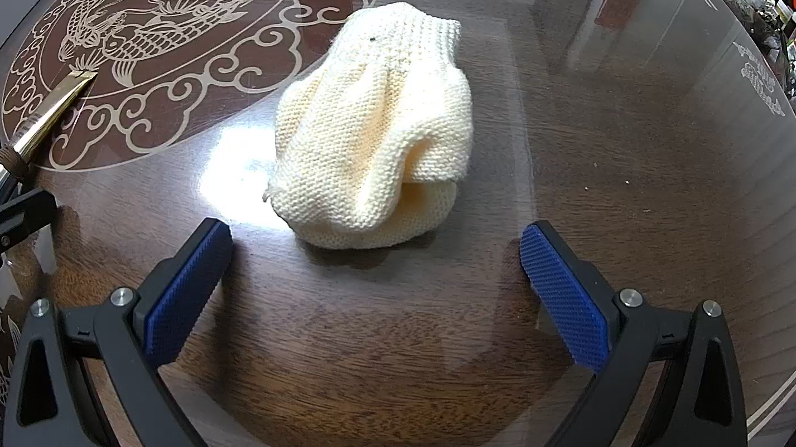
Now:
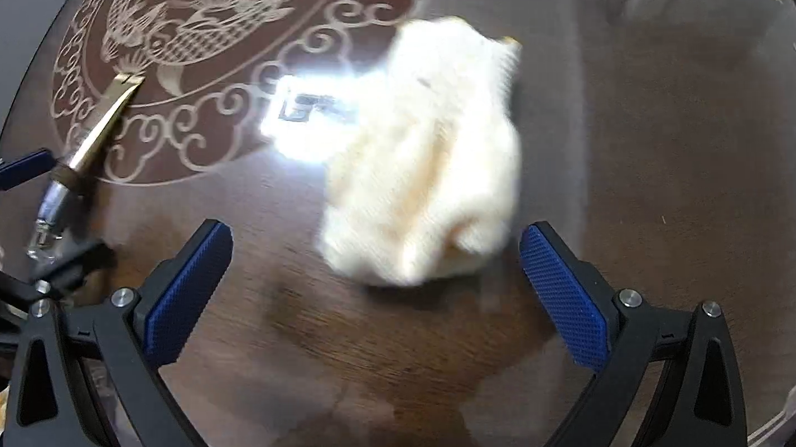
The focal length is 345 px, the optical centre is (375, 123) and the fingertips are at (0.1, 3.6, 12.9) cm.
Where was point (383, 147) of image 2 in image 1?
[334, 90]
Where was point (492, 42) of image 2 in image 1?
[437, 19]
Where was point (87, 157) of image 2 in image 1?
[32, 142]
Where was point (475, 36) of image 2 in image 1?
[421, 14]
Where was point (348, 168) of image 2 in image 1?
[298, 112]
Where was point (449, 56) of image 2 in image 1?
[397, 23]
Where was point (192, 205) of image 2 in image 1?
[131, 185]
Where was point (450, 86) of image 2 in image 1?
[398, 43]
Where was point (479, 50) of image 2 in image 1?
[426, 21]
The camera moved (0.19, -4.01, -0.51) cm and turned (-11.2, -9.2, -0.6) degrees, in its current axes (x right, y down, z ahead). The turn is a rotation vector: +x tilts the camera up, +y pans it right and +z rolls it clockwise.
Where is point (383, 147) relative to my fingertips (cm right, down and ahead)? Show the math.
In image 1: (334, 90)
Lens distortion: small
Corrected for the turn = (334, 90) rotated by (11.2, 9.2, 0.6) degrees = (390, 20)
Disparity in y = 20 - 147 = -127 px
Pixels from centre = 20 - 123 = -103 px
Depth = (focal length × move down - pixels from centre × move ahead) / disparity = (345 × (-4.01) - (-103) × (-0.51)) / (-127) = (-1383.45 - 52.53) / (-127) = -1435.98 / (-127) = 11.3 cm
Right of the camera = (x - centre x) × depth / focal length = (383 - 375) × 11.3 / 345 = 0.3 cm
Down from the camera = (y - centre y) × depth / focal length = (147 - 123) × 11.3 / 345 = 0.8 cm
Offset = (right, down, depth) - fingertips = (0.3, 0.8, 11.3) - (0.1, 3.6, 12.9) = (0.2, -2.8, -1.6) cm
Would the fingertips close on that exact spot? no
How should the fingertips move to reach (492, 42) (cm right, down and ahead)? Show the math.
In image 1: (437, 19)
Lens distortion: small
Corrected for the turn = (437, 19) rotated by (11.2, 9.2, 0.6) degrees = (506, -66)
Disparity in y = -66 - 42 = -108 px
Pixels from centre = -66 - 123 = -189 px
Depth = (focal length × move down - pixels from centre × move ahead) / disparity = (345 × (-4.01) - (-189) × (-0.51)) / (-108) = (-1383.45 - 96.39) / (-108) = -1479.84 / (-108) = 13.7 cm
Right of the camera ≈ 4.9 cm
Down from the camera ≈ -3.4 cm
Offset = (right, down, depth) - fingertips = (4.9, -3.4, 13.7) - (0.1, 3.6, 12.9) = (4.8, -7.0, 0.8) cm
Would the fingertips close on that exact spot? no
